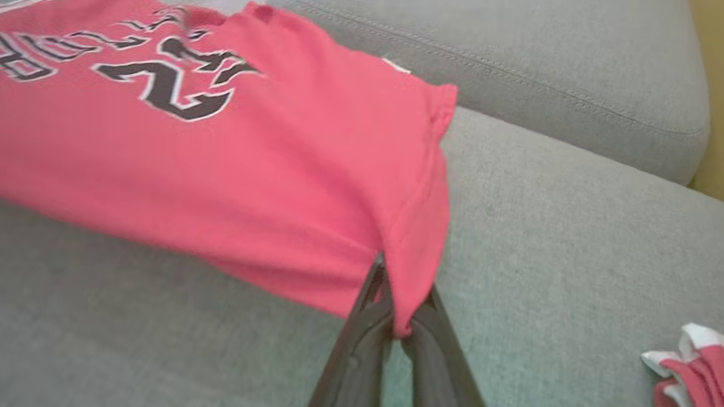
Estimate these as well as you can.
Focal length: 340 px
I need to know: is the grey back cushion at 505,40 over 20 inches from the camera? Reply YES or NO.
NO.
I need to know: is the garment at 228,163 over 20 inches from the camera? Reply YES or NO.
NO.
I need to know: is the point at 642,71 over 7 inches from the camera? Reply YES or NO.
YES.
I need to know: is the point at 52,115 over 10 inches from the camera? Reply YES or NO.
NO.
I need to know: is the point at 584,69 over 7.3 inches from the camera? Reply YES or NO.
YES.
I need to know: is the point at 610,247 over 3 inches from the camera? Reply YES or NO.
YES.
